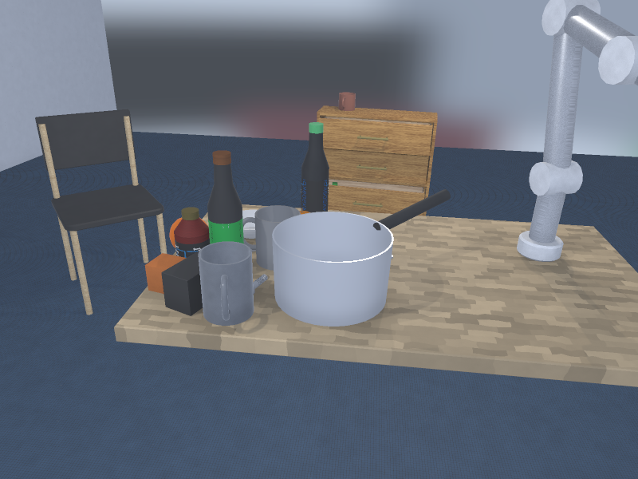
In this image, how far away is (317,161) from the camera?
107.0cm

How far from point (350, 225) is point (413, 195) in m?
1.699

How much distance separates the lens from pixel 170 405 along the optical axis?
1.876 metres

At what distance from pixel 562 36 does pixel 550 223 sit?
343 mm

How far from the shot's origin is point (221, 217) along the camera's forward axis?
0.863m

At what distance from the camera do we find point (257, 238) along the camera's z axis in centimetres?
95.8

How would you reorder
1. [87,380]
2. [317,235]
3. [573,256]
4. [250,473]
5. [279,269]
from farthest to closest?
[87,380] → [250,473] → [573,256] → [317,235] → [279,269]

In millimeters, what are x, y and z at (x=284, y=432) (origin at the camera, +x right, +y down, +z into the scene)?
(-121, 672, 1775)

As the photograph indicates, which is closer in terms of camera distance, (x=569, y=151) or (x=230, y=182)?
(x=230, y=182)

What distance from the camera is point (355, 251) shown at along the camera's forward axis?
3.101 ft

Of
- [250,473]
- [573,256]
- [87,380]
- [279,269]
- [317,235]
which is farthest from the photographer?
[87,380]

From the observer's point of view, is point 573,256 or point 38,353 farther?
point 38,353

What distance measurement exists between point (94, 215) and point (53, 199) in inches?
12.97

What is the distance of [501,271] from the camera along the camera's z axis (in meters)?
0.981

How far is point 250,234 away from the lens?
41.49 inches

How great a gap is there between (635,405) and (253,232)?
68.18 inches

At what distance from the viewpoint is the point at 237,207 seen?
0.869 meters

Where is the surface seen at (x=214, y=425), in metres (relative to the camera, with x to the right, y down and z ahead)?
(-0.367, 0.657, 1.794)

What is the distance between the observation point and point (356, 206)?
2.650 metres

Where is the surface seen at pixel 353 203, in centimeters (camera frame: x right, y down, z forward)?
(17.8, -18.6, 260.9)

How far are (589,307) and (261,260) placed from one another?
1.916 ft

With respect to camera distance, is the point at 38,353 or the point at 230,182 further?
the point at 38,353

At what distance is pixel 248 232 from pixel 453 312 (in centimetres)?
44.3
